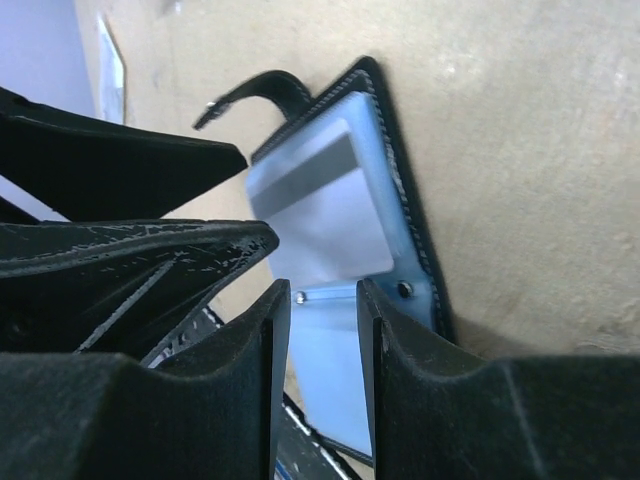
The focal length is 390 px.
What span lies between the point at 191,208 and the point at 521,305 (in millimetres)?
271

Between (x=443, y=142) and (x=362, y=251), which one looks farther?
(x=362, y=251)

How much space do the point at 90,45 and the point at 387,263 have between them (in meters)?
0.56

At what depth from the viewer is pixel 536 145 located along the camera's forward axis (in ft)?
0.31

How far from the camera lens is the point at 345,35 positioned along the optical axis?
0.451 ft

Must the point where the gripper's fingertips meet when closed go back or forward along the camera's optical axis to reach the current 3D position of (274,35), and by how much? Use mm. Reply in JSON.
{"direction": "forward", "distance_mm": 22}

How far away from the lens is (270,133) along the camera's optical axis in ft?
0.63

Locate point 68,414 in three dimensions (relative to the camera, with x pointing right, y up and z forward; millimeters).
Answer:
(-21, -14, 31)

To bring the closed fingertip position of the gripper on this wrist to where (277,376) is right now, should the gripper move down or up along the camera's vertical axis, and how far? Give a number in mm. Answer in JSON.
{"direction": "down", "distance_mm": 19}

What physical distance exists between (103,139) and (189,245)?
63mm

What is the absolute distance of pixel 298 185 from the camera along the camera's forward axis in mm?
162

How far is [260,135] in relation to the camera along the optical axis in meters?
0.20

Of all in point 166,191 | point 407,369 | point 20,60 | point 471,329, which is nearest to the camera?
point 407,369

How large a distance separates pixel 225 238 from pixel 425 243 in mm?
65

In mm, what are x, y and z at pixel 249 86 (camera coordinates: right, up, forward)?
(-29, 60, 149)

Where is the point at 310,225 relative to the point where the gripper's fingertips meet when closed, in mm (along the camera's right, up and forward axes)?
(-6, 24, 14)

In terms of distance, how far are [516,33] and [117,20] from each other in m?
0.41

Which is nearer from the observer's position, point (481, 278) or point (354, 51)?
point (481, 278)

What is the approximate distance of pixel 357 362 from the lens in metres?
0.16

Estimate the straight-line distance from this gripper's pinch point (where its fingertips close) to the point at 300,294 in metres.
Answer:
0.04

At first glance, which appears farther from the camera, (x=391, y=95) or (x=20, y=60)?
(x=20, y=60)

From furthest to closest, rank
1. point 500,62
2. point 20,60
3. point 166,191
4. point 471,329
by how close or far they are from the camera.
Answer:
point 20,60
point 166,191
point 471,329
point 500,62

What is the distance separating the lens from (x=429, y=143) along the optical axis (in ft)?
0.39

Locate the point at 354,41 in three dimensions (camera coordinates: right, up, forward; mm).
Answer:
(10, 70, 135)

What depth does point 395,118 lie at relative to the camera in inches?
5.03

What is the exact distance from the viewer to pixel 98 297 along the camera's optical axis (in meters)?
0.12

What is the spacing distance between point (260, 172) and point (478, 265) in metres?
0.11
